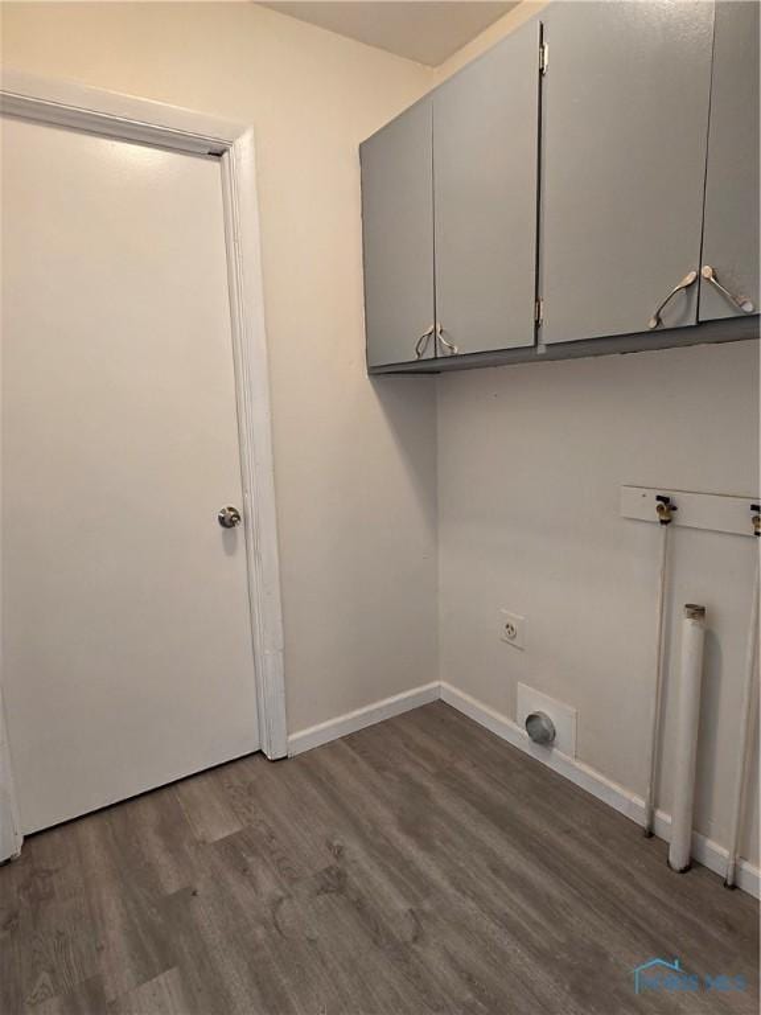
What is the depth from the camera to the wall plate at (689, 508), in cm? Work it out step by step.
Opposite edges: (620, 496), (758, 513)
Actual size across the view ≈ 34.8 cm
Size in pixels = √((758 - 620)² + (513 - 496)²) = 139 px
Focal length ≈ 590 px
Distance = focal length · actual size / size in pixels = 590 · 34.8 / 139 = 147.7 cm
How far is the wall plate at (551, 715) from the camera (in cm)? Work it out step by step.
Opposite edges: (518, 683), (572, 758)
Actual size across the view ≈ 31.1 cm
Size in pixels = √((572 - 518)² + (758 - 683)²) = 92 px
Distance = focal length · actual size / size in pixels = 590 · 31.1 / 92 = 199.4 cm
